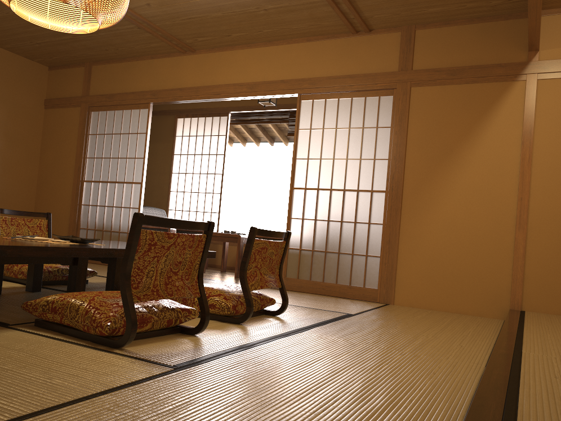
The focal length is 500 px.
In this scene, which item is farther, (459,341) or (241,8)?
(241,8)

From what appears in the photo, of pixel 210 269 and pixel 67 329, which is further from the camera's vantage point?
pixel 210 269

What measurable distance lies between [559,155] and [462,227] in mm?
910

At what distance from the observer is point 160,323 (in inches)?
88.0

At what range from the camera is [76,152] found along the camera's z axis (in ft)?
20.6

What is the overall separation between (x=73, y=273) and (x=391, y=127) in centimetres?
303

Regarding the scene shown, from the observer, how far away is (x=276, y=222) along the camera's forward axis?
539 inches

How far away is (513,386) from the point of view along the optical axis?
155 cm

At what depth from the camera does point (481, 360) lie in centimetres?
236

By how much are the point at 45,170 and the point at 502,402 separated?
6427mm

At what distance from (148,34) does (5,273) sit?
2.86m

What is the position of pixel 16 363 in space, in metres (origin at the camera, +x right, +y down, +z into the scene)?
(-0.88, 0.51, 1.66)

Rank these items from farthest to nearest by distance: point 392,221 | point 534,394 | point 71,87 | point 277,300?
1. point 71,87
2. point 392,221
3. point 277,300
4. point 534,394

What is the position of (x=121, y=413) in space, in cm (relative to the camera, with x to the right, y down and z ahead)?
(-41, 53, 129)

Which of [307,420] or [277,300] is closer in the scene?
[307,420]

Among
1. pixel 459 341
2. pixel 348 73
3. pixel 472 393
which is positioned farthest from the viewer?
pixel 348 73

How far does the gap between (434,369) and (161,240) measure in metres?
1.26

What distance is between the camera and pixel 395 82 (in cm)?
454

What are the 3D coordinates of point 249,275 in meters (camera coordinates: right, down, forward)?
(-0.18, 0.37, 2.81)

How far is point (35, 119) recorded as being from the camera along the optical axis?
257 inches

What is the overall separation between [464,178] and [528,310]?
1.17 m

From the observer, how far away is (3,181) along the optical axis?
20.3 feet

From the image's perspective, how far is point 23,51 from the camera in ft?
20.1
